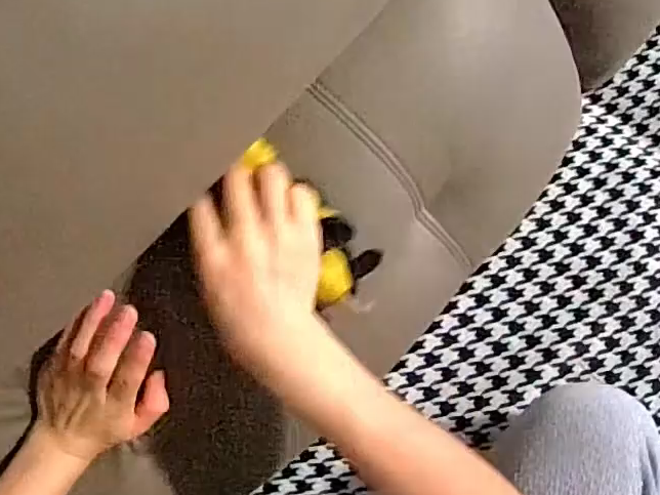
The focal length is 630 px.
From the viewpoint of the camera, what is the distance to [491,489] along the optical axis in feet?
1.254

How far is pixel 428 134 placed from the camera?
0.483 metres

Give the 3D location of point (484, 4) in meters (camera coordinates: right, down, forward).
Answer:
(0.138, -0.195, 0.492)

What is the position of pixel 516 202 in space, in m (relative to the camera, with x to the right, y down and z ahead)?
(0.179, -0.037, 0.584)

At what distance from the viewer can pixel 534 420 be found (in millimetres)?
466

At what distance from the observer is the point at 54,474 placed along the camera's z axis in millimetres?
441

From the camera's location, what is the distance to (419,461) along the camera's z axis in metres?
0.372

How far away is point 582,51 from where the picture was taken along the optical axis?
2.043 feet

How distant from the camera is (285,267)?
397 millimetres

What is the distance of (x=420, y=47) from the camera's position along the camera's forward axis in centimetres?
46.1

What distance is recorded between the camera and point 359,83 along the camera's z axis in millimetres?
444
